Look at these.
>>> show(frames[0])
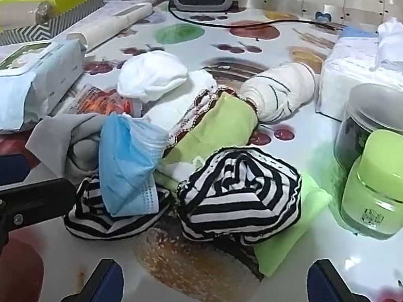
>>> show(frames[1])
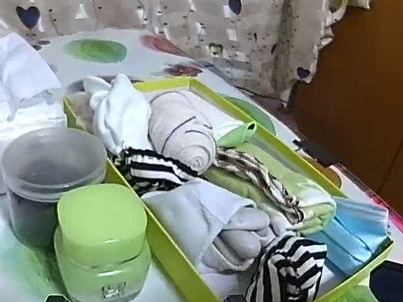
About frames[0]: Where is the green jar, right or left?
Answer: Right
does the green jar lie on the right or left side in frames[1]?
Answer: Left
